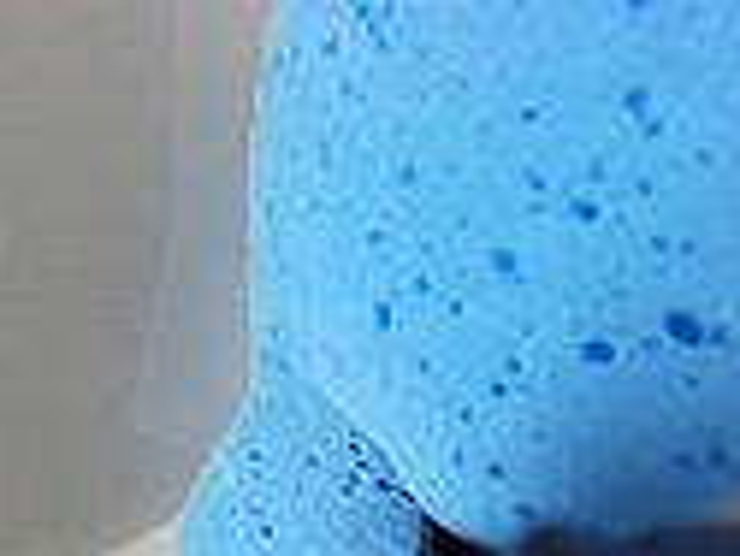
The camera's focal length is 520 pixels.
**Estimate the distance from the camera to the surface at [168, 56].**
15.9 cm

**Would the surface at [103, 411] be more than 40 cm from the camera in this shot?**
no

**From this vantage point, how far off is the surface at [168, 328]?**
18.3 cm

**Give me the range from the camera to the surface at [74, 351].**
17.4 cm

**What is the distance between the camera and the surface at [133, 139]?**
16.1 cm

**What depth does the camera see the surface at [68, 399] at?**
17.9 cm

